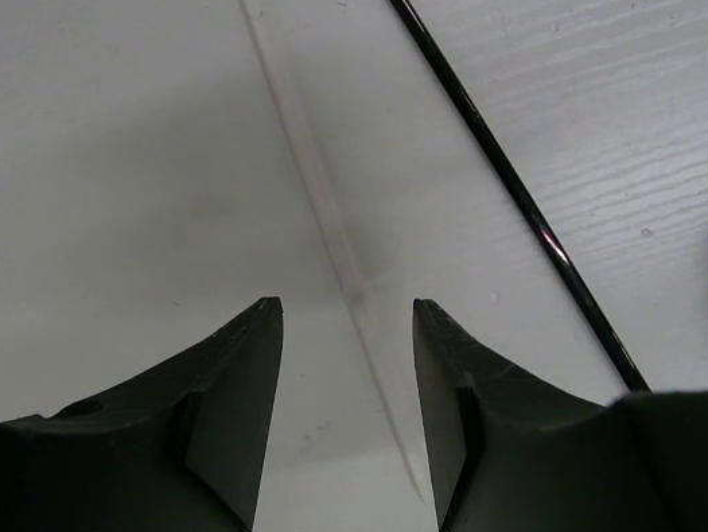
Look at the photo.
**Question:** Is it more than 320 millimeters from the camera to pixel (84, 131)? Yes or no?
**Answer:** No

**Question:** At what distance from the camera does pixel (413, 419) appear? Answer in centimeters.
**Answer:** About 19.6 centimeters

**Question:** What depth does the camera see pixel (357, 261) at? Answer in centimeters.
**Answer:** About 16.9 centimeters

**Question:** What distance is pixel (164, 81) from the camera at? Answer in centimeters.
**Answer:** About 14.8 centimeters

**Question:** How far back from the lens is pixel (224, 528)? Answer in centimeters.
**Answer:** About 9.3 centimeters

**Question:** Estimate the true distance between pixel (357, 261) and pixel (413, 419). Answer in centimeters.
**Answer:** About 6.8 centimeters

